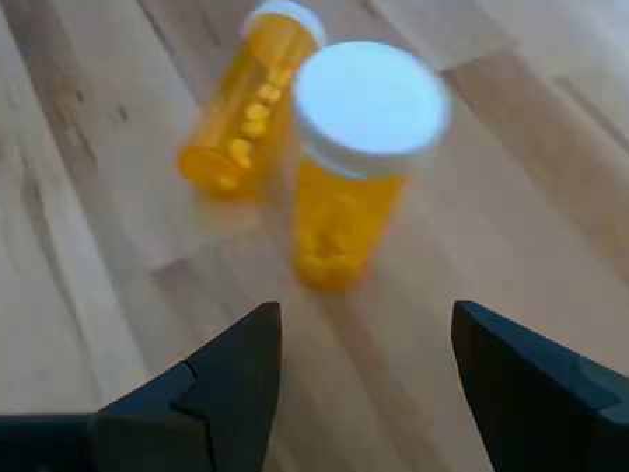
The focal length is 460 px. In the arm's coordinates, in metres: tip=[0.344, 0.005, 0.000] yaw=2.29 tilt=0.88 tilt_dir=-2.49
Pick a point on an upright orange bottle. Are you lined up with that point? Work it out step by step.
Upright orange bottle: at (350, 165)
Spot straight below the gripper: (367, 337)
Error right in the image: about -0.011 m
Error up in the image: about 0.011 m
Image right, in the arm's axes = (cos(yaw), sin(yaw)) = (cos(2.29), sin(2.29)) = (-0.659, 0.752)
Image up, in the arm's axes = (-sin(yaw), cos(yaw)) = (-0.752, -0.659)
Move = error right * image right + error up * image up = -0.011 * (-0.659, 0.752) + 0.011 * (-0.752, -0.659) = (-0.001, -0.016) m
Goal = tip + move = (0.344, 0.005) + (-0.001, -0.016) = (0.343, -0.011) m
Length of the move = sqrt((-0.001)^2 + (-0.016)^2) = 0.016 m
Lined up (within 0.02 m)? 0.016 < 0.02, so yes
